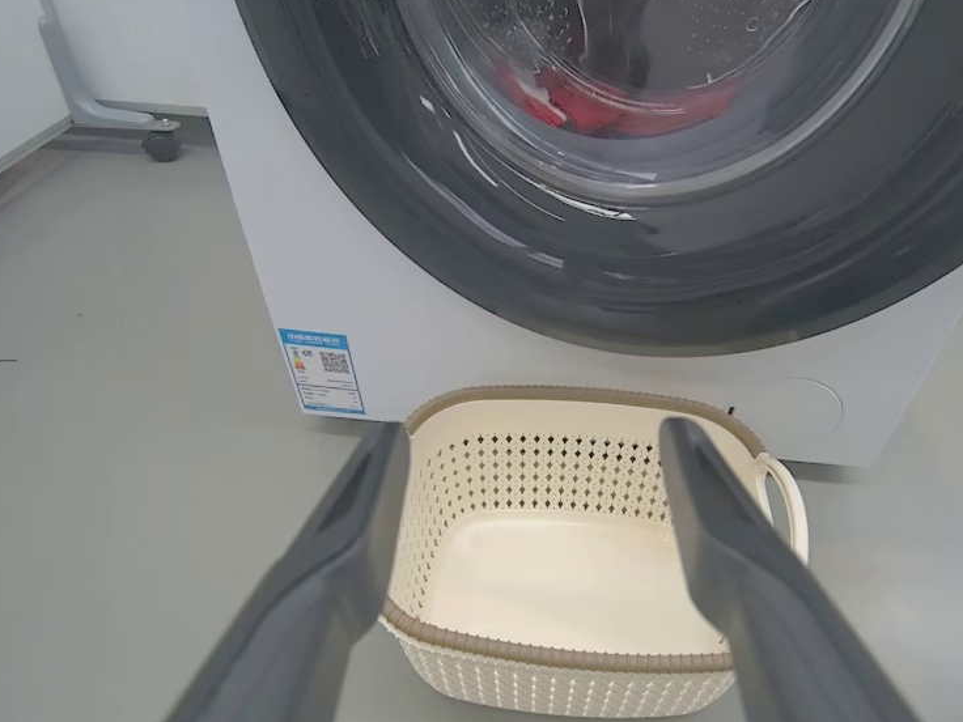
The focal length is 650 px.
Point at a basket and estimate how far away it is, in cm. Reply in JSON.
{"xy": [544, 621], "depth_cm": 50.4}
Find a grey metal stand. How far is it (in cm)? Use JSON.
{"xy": [90, 114], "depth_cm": 112.4}
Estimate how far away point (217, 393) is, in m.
0.710
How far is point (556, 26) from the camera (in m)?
0.442
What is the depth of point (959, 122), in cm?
34.7
